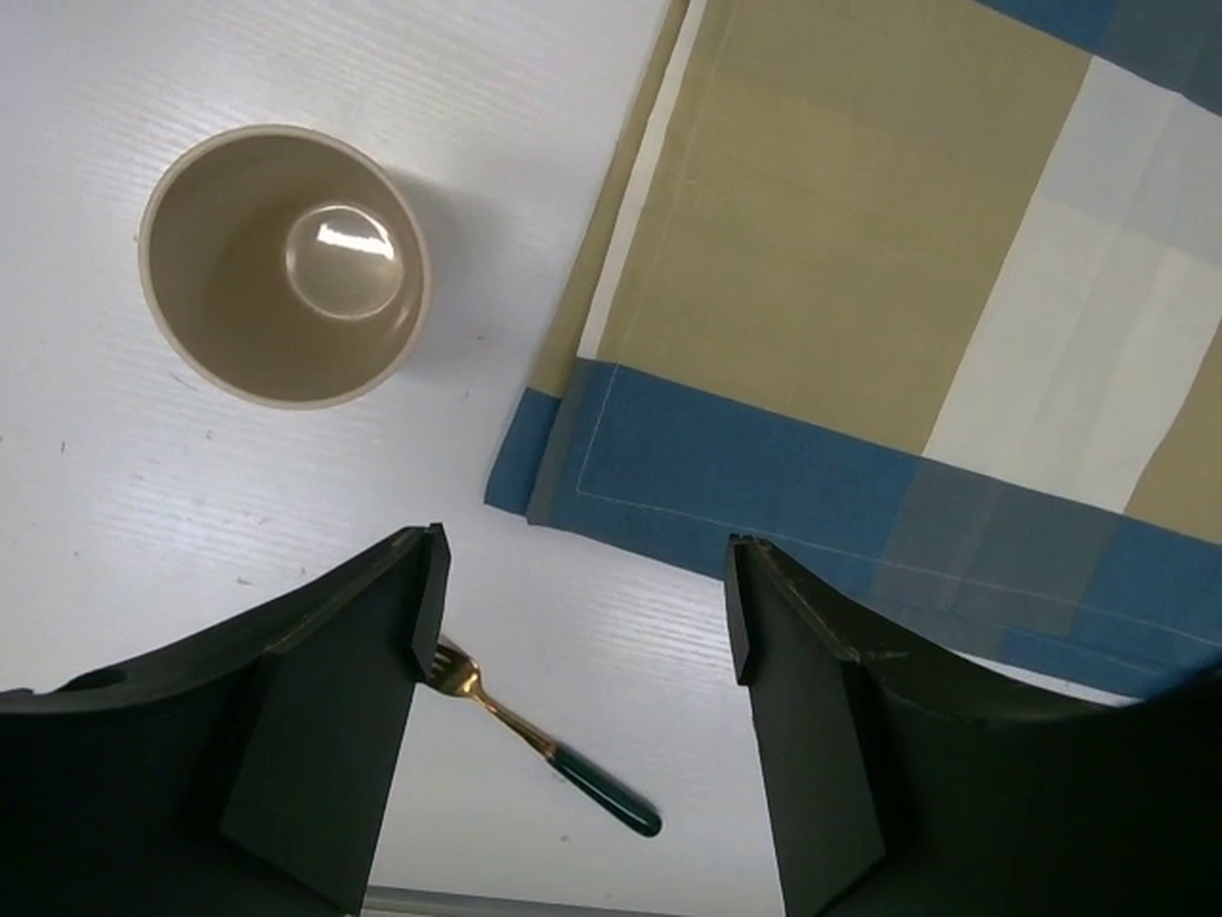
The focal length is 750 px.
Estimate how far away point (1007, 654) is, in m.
0.427
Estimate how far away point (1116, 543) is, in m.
0.418
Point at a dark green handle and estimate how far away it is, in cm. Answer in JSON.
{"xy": [583, 772], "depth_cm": 39.4}
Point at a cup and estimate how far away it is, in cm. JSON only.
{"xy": [287, 277], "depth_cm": 30.3}
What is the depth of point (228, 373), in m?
0.219
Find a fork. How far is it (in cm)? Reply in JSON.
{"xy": [455, 673], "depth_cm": 36.7}
